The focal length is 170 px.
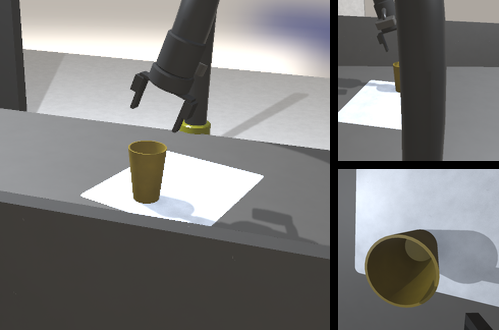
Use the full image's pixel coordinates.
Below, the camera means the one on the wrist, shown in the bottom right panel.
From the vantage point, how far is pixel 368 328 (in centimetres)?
33.9

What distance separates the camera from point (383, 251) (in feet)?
0.644

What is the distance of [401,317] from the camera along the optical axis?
1.031ft

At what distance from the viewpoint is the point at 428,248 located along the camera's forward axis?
0.152 m

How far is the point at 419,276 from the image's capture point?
0.224 m

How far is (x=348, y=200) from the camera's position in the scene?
0.274 metres

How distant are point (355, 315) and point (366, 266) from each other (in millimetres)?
220

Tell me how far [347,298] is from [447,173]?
0.960ft

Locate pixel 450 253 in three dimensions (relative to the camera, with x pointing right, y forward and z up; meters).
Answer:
(0.047, 0.264, -0.006)

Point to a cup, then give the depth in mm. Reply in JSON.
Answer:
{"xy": [404, 268], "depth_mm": 240}

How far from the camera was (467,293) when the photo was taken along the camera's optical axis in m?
0.276

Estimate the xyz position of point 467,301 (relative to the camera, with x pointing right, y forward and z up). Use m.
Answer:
(0.076, 0.280, -0.084)

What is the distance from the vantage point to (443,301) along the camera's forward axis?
0.288 m
